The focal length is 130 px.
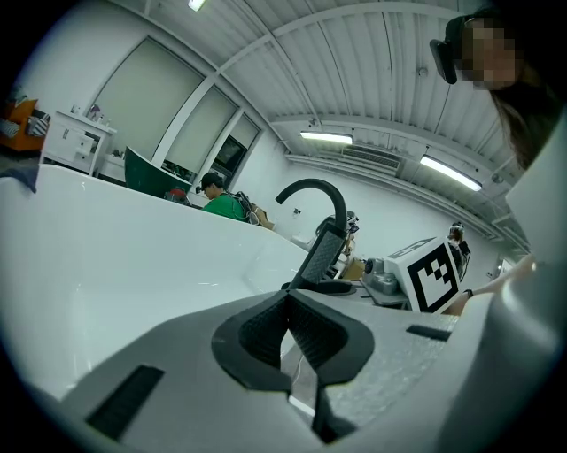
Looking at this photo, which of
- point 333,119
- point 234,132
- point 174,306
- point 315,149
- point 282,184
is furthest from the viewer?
point 282,184

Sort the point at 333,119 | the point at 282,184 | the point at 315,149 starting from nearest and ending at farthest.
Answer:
1. the point at 333,119
2. the point at 315,149
3. the point at 282,184

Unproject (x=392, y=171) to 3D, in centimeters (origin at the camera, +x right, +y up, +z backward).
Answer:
(232.6, 118.0, -234.1)

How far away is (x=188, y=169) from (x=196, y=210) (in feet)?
8.810

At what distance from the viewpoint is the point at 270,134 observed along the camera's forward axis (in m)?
3.431

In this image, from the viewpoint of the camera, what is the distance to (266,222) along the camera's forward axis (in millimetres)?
3000

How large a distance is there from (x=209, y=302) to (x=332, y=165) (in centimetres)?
379.5

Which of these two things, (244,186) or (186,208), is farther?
(244,186)

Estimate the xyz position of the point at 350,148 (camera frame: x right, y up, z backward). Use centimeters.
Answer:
(151.4, 179.3, -267.6)

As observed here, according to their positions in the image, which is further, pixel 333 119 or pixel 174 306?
pixel 333 119

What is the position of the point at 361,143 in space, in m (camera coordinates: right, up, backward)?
(1.662, 1.769, -2.401)

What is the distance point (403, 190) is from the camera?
2606 millimetres

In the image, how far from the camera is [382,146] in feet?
7.188

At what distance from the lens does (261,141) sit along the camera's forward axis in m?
3.320

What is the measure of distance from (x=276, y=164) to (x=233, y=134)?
162.1 cm

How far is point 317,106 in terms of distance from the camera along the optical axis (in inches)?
82.05

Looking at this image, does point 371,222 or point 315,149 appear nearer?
point 371,222

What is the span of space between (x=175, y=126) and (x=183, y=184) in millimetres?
1235

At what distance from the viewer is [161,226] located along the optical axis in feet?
1.660

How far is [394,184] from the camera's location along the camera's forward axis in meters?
2.481

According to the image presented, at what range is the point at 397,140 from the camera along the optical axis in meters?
1.802

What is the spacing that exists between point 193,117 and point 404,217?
519.7 centimetres

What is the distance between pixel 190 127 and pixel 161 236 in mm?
2913
